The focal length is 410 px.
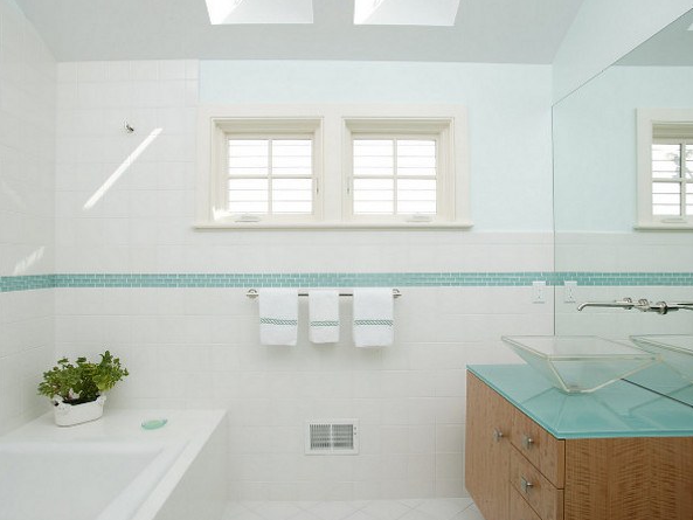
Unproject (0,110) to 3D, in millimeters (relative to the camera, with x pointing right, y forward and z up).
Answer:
(-1511, 1788, 654)

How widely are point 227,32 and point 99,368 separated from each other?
1755mm

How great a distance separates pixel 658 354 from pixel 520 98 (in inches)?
55.8

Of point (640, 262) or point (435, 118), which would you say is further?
point (435, 118)

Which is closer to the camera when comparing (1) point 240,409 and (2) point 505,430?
(2) point 505,430

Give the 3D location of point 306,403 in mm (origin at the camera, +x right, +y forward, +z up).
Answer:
(-208, 2141, -752)

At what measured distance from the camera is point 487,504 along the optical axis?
1.67m

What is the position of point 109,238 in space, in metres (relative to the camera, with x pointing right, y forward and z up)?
(-1.24, 2.14, 0.11)

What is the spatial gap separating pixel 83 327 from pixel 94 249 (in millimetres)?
413

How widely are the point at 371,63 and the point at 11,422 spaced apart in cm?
244

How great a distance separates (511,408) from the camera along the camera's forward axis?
1487mm

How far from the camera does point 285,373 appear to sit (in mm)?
2139

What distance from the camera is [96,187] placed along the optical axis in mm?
2135

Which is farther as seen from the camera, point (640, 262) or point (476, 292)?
point (476, 292)

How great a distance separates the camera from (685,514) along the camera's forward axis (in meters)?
1.16

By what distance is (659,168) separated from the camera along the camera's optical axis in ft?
5.09

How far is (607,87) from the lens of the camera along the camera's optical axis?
184 centimetres

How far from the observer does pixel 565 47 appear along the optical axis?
2101 millimetres

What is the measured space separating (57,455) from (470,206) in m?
2.20

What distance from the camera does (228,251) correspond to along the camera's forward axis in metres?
2.14

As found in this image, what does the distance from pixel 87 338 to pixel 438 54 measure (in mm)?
2361
